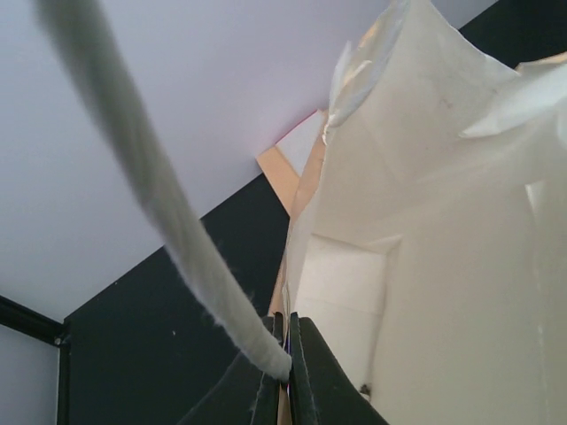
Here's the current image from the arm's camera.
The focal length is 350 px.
Query: How far is the spot at pixel (275, 142) from where the picture was taken? Round it.
Result: ~67 centimeters
Query: Tell me the distance between the spot at pixel (210, 166) and the spot at pixel (335, 376). Round it.
Result: ~60 centimeters
Query: Depth reading at the spot at pixel (210, 166)? Round it.
Result: ~64 centimeters
Query: Is the spot at pixel (116, 221) nearer to the point the photo was taken from than the spot at pixel (335, 376)?
Result: no
Query: Tell me the distance from the viewpoint to the spot at pixel (34, 120). Round it.
Result: ~48 centimeters
